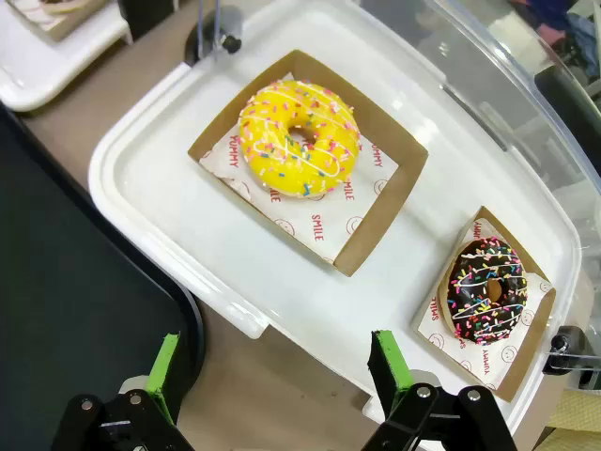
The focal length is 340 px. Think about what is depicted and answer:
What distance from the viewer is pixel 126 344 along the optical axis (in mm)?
214

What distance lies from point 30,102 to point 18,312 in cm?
17.0

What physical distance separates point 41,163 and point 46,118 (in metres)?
0.045

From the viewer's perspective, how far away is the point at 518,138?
277 millimetres

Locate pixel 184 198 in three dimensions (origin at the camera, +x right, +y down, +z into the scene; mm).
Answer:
(-84, -24, 234)

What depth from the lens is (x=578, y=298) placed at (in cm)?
32.5

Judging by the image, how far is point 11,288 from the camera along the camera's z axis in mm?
198

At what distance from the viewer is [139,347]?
216 mm

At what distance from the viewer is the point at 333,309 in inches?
9.69

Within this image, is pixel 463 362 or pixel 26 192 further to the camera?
pixel 463 362

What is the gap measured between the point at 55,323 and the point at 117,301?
5.8 cm

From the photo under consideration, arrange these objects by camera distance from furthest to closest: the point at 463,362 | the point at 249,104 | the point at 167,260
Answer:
1. the point at 463,362
2. the point at 249,104
3. the point at 167,260

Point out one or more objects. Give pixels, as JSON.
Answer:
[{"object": "yellow donut", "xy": [299, 140]}]

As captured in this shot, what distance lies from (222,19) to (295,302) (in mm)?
214

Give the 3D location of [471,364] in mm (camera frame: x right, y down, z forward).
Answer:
(155, 119, 265)

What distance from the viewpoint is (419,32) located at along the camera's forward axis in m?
0.260

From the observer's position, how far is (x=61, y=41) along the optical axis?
22.8cm

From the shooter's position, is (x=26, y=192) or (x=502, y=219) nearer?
(x=26, y=192)
